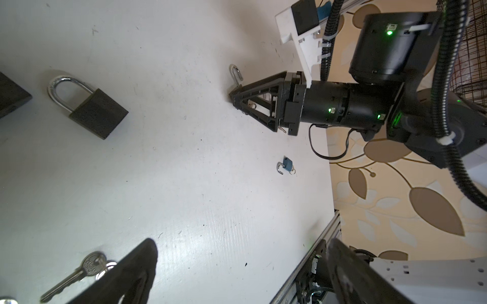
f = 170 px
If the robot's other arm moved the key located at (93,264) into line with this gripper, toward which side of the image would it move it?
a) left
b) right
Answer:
b)
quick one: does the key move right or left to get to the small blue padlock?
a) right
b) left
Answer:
a)
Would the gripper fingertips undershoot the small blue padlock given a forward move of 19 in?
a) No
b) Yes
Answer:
a)
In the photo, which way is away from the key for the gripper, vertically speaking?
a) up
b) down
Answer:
a)
